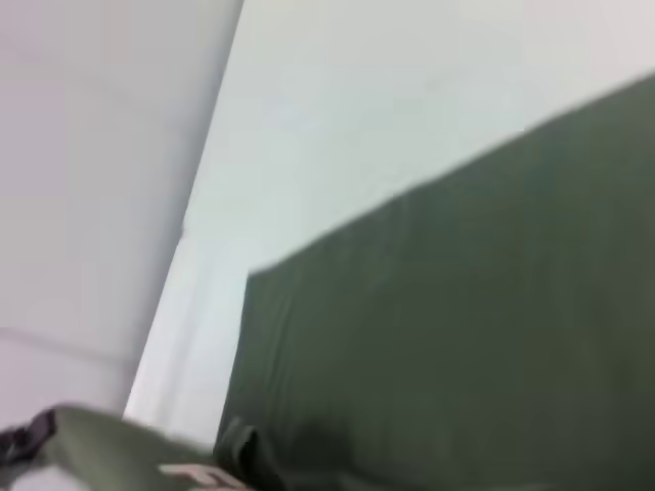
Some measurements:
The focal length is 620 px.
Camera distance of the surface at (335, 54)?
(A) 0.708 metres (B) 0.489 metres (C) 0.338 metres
A
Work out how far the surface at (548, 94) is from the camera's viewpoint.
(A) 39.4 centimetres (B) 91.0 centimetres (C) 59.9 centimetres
A
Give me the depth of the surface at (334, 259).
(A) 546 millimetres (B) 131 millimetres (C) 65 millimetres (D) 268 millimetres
A
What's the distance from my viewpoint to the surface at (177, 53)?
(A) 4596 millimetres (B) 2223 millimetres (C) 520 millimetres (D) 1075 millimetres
D
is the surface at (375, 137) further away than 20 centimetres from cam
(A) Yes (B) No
A
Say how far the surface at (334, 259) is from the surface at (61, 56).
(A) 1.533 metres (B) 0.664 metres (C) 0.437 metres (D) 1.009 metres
B
